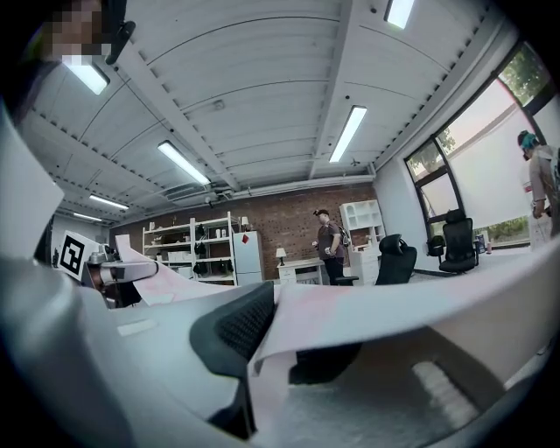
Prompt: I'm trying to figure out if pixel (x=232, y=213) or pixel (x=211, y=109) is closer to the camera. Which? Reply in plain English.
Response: In the comparison between pixel (x=232, y=213) and pixel (x=211, y=109), the closer to the camera is pixel (x=211, y=109).

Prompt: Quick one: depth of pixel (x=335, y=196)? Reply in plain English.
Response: Judging by eye, pixel (x=335, y=196) is 3.31 meters from the camera.

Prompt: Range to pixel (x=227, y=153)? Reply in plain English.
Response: Judging by eye, pixel (x=227, y=153) is 2.17 meters from the camera.

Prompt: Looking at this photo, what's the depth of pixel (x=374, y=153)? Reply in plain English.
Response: In camera coordinates, pixel (x=374, y=153) has a depth of 2.56 meters.

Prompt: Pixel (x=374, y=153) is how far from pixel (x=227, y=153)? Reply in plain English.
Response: The distance of pixel (x=227, y=153) from pixel (x=374, y=153) is about 3.23 meters.

